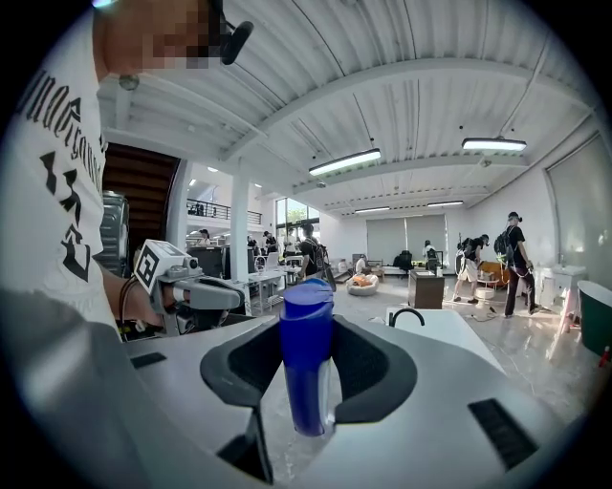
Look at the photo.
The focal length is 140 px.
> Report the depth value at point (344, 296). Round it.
The distance from the camera to point (344, 296) is 3.6 m.
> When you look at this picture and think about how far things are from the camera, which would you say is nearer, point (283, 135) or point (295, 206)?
Of point (283, 135) and point (295, 206), nearest the camera position is point (283, 135).
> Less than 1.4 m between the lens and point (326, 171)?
No
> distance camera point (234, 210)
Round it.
The camera depth at point (234, 210) is 2.3 m.
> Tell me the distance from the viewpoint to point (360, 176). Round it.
The distance from the camera to point (360, 176) is 2.8 m.
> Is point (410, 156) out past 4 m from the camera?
No
